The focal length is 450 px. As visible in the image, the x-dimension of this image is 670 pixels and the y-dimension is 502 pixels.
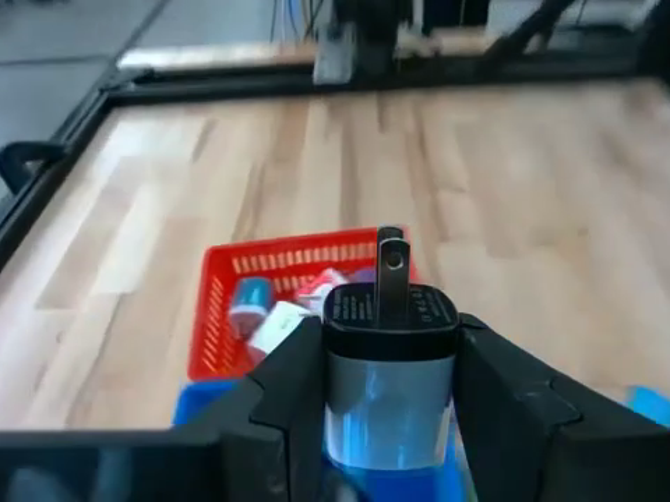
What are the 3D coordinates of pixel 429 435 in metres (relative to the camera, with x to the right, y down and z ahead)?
(0.019, 0.038, 0.091)

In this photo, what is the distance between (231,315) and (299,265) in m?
0.065

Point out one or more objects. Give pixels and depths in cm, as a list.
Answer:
- small plug-like block (384, 328): 8.8 cm
- prong (388, 262): 9.5 cm

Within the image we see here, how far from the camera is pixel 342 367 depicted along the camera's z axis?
0.089 metres

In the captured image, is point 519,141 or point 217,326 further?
point 519,141

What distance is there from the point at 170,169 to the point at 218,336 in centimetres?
27.2

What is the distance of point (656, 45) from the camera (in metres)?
0.547

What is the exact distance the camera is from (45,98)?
2.412 metres

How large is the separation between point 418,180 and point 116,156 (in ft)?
1.159

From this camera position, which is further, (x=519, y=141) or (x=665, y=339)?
(x=519, y=141)

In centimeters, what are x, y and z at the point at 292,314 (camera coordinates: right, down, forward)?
(-3.0, 4.5, 32.4)

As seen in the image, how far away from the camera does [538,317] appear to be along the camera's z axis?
0.344 metres

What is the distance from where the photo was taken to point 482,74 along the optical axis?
58.2cm

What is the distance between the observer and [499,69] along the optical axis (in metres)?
0.580

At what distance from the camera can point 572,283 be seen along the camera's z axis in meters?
0.363

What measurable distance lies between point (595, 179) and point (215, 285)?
38.1cm

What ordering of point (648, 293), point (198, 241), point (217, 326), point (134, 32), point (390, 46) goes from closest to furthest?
point (217, 326) < point (648, 293) < point (198, 241) < point (390, 46) < point (134, 32)

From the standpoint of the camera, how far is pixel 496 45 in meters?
0.575
